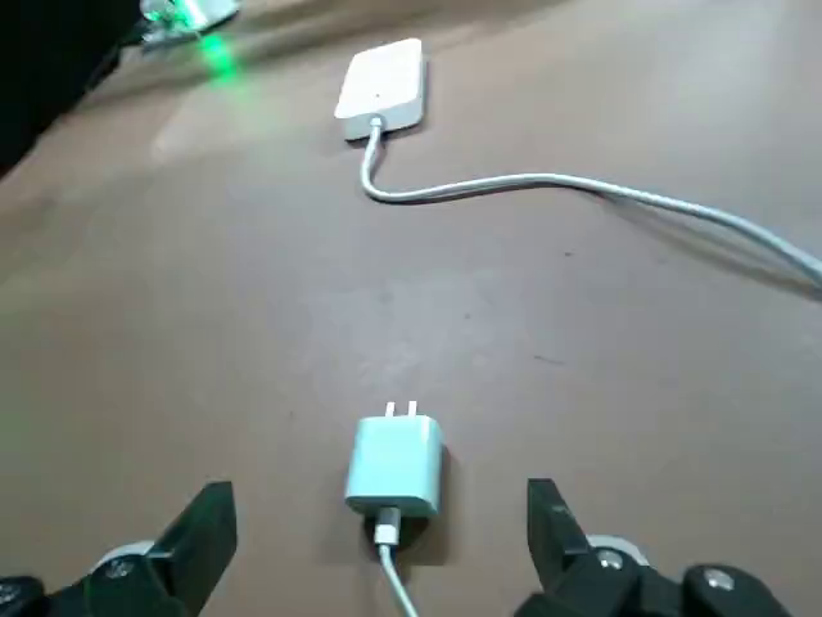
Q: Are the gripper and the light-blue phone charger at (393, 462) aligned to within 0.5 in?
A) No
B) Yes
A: A)
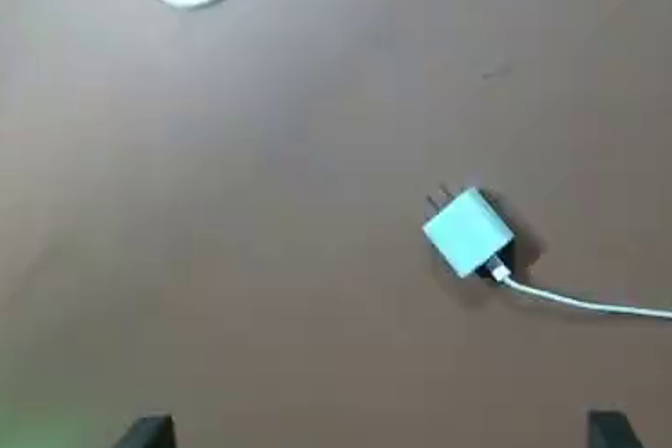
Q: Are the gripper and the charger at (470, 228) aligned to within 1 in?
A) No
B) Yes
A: A)
